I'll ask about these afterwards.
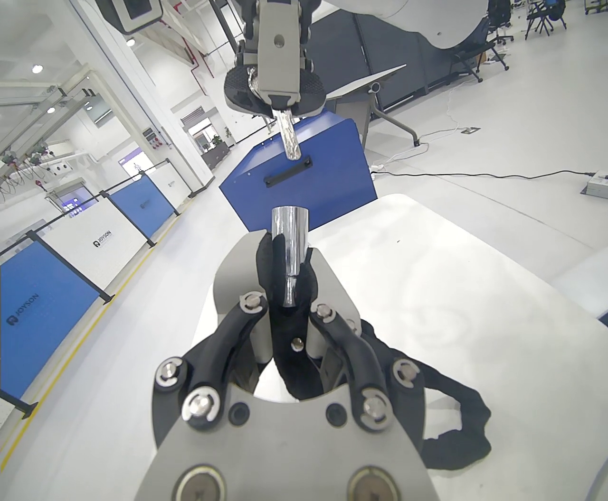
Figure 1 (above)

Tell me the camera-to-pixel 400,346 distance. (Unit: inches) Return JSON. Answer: {"value_in": 11.7}
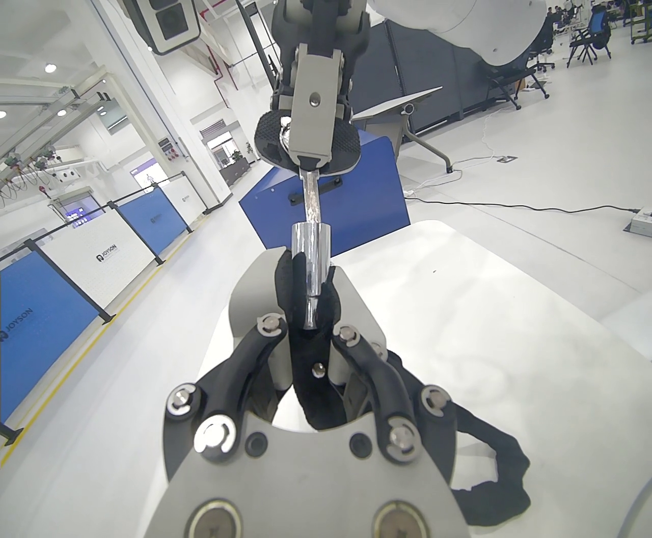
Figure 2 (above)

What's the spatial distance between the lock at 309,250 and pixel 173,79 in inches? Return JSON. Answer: {"value_in": 307.6}
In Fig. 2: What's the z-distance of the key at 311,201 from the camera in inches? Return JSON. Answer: {"value_in": 5.1}
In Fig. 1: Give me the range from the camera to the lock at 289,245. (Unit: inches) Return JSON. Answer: {"value_in": 4.6}
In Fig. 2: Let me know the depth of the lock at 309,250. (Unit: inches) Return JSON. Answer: {"value_in": 4.7}
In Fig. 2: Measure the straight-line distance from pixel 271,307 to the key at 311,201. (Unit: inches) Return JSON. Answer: {"value_in": 2.5}
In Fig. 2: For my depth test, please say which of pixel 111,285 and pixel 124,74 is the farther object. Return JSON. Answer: {"value": "pixel 124,74"}
